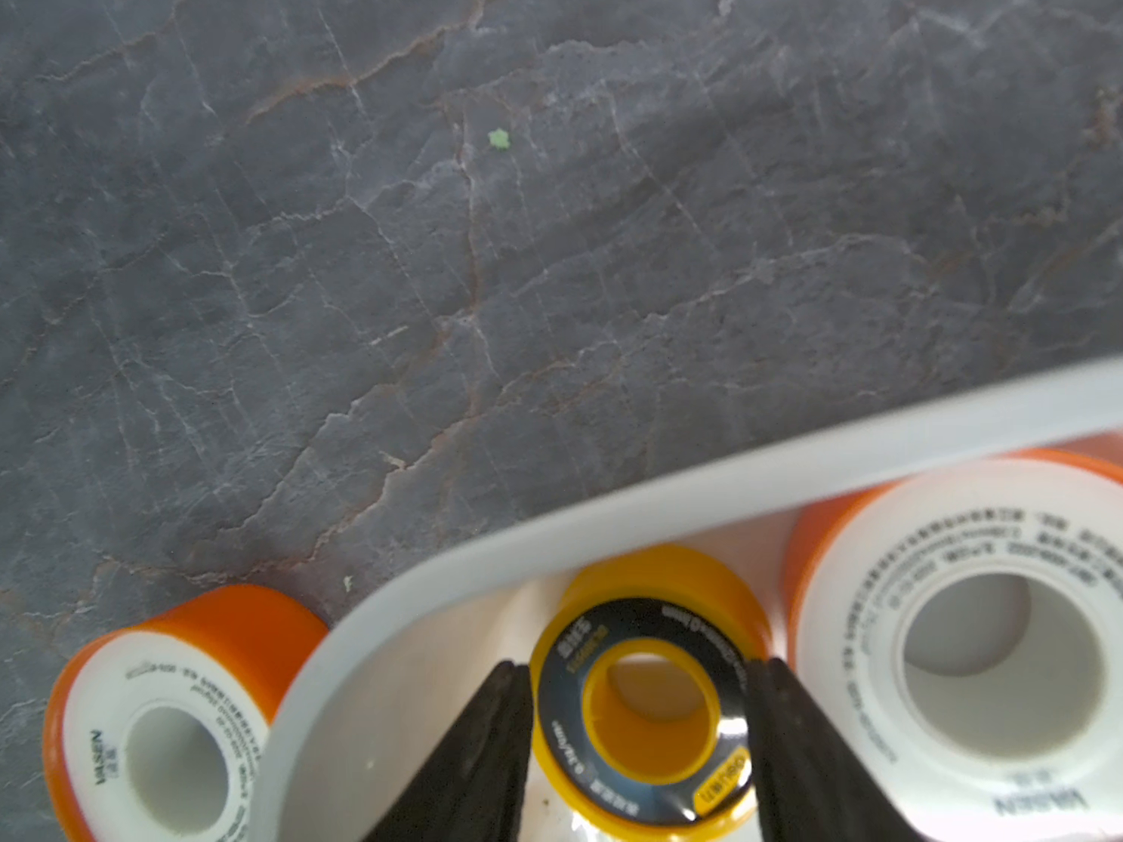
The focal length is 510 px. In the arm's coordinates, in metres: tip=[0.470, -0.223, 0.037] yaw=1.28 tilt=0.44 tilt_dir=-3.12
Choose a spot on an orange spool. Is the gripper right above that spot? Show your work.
Orange spool: at (169, 729)
Spot straight below the gripper: (644, 650)
Offset right in the image ≈ -0.130 m
Offset up in the image ≈ -0.036 m
Image right, in the arm's axes = (cos(yaw), sin(yaw)) = (cos(1.28), sin(1.28)) = (0.287, 0.958)
Image up, in the arm's axes = (-sin(yaw), cos(yaw)) = (-0.958, 0.287)
Move = offset right × image right + offset up × image up = -0.130 × (0.287, 0.958) + (-0.036) × (-0.958, 0.287) = (-0.003, -0.135) m
Goal = tip + move = (0.470, -0.223) + (-0.003, -0.135) = (0.467, -0.358) m
Length of the move = √((-0.003)² + (-0.135)²) = 0.135 m
Lined up (within 0.02 m)? 0.135 ≥ 0.02, so no
